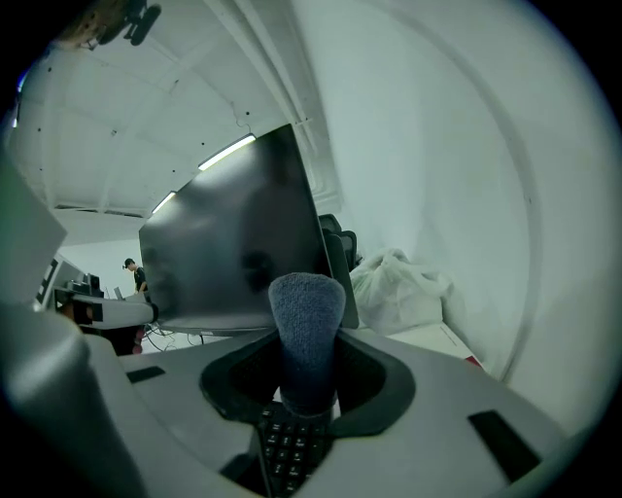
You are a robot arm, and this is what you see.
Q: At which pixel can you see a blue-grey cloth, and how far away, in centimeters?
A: x=305, y=312, 8 cm
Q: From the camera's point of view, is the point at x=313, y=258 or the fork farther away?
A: The camera can't see the fork from here.
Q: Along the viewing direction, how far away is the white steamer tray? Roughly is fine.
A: The camera can't see the white steamer tray from here.
